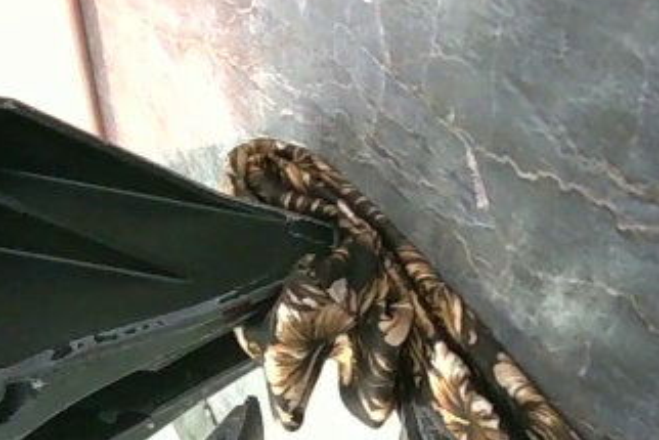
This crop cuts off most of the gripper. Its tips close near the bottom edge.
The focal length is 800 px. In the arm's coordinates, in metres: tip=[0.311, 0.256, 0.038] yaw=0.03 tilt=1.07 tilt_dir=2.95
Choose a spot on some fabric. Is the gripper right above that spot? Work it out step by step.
Fabric: pixel (369, 305)
Spot straight below the gripper: (432, 382)
Offset right in the image ≈ -0.018 m
Offset up in the image ≈ 0.009 m
Image right, in the arm's axes = (cos(yaw), sin(yaw)) = (cos(0.03), sin(0.03)) = (1.000, 0.030)
Image up, in the arm's axes = (-sin(yaw), cos(yaw)) = (-0.030, 1.000)
Move = offset right · image right + offset up · image up = -0.018 · (1.000, 0.030) + 0.009 · (-0.030, 1.000) = (-0.018, 0.008) m
Target = tip + move = (0.311, 0.256) + (-0.018, 0.008) = (0.293, 0.264) m
Distance to move = √((-0.018)² + 0.008²) = 0.01970 m
Lined up (within 0.02 m)? 0.01970 < 0.02, so yes
